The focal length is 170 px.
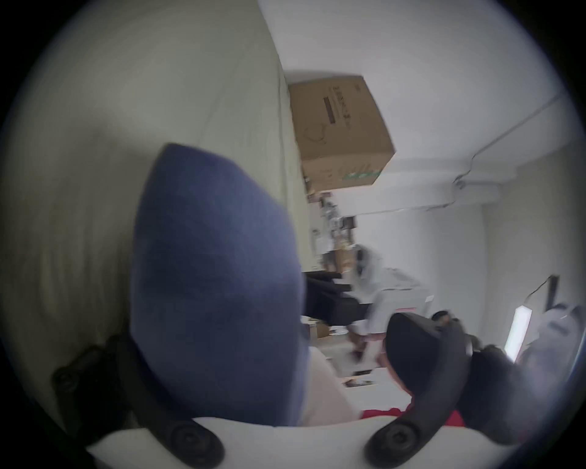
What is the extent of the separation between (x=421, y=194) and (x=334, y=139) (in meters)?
2.906

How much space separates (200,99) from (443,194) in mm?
3971

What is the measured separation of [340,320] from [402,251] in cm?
329.2

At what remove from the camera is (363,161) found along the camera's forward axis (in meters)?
0.819

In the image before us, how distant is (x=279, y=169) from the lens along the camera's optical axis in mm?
359

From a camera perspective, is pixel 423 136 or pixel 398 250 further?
pixel 398 250

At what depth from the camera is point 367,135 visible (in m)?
0.734

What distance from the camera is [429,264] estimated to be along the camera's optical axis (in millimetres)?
2661

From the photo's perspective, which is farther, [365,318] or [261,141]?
[261,141]

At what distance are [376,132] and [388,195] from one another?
2399 millimetres

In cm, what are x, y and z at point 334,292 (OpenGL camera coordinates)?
(4.7, -6.6, -18.9)

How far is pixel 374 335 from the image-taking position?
19.8cm

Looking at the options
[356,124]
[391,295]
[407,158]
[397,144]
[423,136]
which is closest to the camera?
[391,295]

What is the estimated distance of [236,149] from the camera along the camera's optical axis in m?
0.161

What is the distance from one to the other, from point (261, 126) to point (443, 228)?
388.3cm

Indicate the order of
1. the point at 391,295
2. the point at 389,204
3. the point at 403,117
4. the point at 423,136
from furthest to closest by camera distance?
1. the point at 389,204
2. the point at 423,136
3. the point at 403,117
4. the point at 391,295

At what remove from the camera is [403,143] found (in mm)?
1517

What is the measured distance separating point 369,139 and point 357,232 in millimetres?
2398

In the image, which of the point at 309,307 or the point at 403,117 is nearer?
the point at 309,307

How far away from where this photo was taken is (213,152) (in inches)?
4.75

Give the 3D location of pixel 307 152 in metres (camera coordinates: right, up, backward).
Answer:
(0.068, 0.403, -0.784)

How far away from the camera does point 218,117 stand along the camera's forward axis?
124 mm

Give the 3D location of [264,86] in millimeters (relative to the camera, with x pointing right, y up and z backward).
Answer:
(-65, 331, -291)
